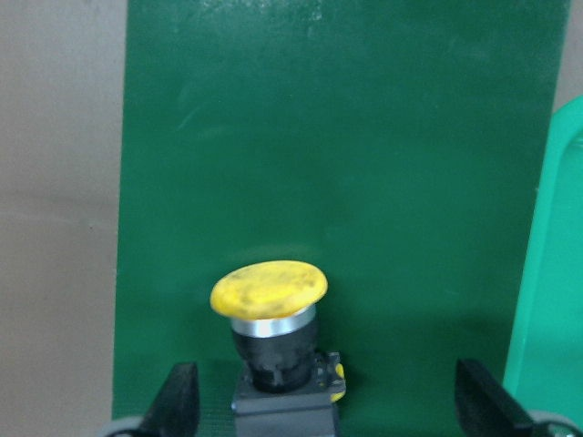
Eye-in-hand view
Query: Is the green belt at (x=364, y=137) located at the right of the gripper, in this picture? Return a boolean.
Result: True
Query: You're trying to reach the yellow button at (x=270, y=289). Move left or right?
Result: Hmm, left.
